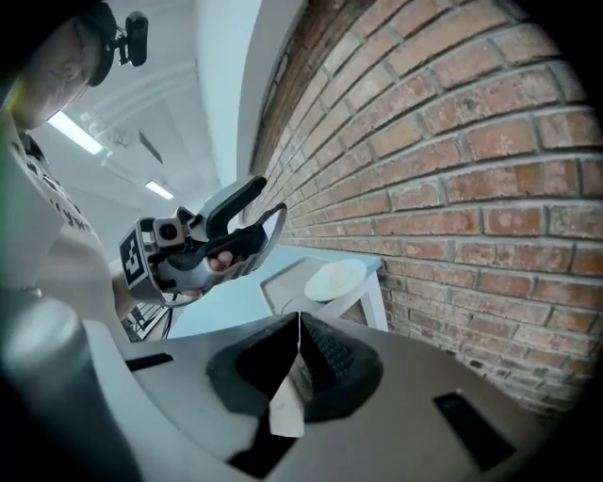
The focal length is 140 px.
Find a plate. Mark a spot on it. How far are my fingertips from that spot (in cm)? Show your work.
Where the fingertips would meet: pixel (292, 309), depth ≈ 10.7 cm
Plate: pixel (333, 278), depth ≈ 35.1 cm
Forward = object depth - fingertip depth = 35.1 - 10.7 = 24.4 cm
Right of the fingertips ≈ 8.8 cm
Down from the fingertips ≈ 3.6 cm
Total distance = √(forward² + right² + down²) = √(24.4² + 8.8² + 3.6²) = 26.2 cm
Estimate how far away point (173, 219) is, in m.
0.12
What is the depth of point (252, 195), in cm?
15.0
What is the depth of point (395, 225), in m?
0.31
